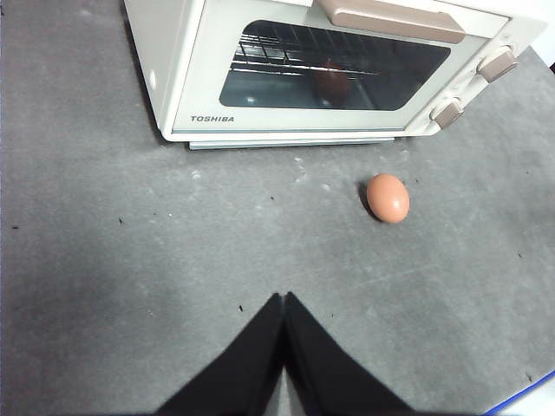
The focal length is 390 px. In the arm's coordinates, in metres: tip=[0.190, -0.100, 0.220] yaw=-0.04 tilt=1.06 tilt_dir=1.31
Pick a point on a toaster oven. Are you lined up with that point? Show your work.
Toaster oven: at (338, 73)
Where the gripper would land if it went straight down: below the image
Gap right in the image ≈ 0.082 m
Gap up in the image ≈ 0.275 m
Image right, in the arm's axes = (cos(yaw), sin(yaw)) = (cos(-0.04), sin(-0.04)) = (0.999, -0.040)
Image up, in the arm's axes = (-sin(yaw), cos(yaw)) = (0.040, 0.999)
Move = gap right × image right + gap up × image up = 0.082 × (0.999, -0.040) + 0.275 × (0.040, 0.999) = (0.093, 0.271) m
New position = tip + move = (0.190, -0.100) + (0.093, 0.271) = (0.283, 0.171) m
Length of the move = √(0.093² + 0.271²) = 0.287 m
Lined up (within 0.02 m)? 0.287 ≥ 0.02, so no
